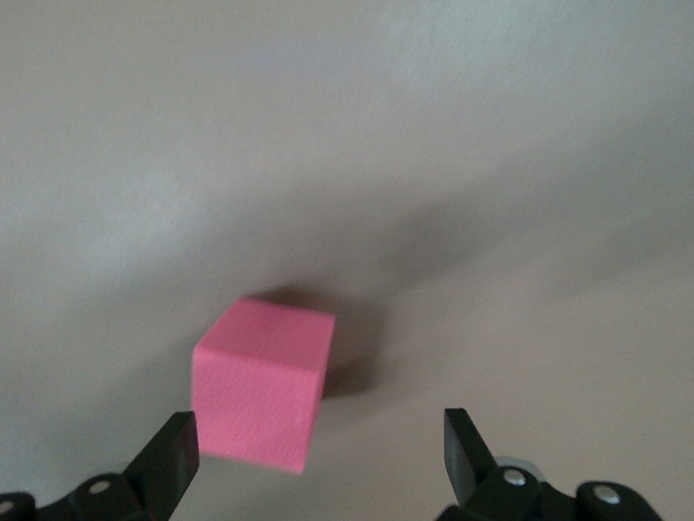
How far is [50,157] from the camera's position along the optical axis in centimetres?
23.2

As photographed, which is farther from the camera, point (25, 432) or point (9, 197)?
point (25, 432)

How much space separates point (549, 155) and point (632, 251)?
2.74 inches

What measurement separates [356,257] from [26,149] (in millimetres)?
194

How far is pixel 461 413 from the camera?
0.467ft

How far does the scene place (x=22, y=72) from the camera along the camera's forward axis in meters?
0.219

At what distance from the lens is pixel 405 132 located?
0.211m

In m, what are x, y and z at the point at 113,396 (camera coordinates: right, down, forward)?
(-0.160, 0.091, 0.281)

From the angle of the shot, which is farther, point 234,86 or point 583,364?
point 583,364

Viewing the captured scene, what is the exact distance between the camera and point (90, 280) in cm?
25.4

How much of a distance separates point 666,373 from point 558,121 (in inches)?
6.28

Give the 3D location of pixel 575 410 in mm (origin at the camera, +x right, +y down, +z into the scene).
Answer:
(137, 90, 252)

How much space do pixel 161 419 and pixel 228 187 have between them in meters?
0.169

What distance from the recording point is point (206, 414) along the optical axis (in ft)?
0.663

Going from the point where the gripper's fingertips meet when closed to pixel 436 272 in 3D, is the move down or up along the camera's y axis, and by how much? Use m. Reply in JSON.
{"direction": "up", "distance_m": 0.054}

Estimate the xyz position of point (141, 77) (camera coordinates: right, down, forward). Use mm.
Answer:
(-107, -95, 214)

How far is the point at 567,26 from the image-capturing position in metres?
0.190

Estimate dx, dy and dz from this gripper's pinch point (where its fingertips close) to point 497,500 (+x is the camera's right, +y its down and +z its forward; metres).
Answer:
(0.045, -0.005, -0.069)

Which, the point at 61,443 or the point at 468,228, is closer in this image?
the point at 468,228

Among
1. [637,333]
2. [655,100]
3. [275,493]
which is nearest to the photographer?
[655,100]

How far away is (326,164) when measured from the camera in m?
0.219

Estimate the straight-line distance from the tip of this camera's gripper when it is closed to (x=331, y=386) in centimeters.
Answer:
10.0

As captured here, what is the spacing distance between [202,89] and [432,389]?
0.212m

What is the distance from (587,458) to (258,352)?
0.218m

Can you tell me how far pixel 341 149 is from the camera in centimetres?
21.6

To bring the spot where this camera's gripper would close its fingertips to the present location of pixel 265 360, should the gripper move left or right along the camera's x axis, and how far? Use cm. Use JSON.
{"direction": "left", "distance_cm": 2.8}

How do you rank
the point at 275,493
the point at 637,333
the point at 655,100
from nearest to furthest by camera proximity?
1. the point at 655,100
2. the point at 637,333
3. the point at 275,493
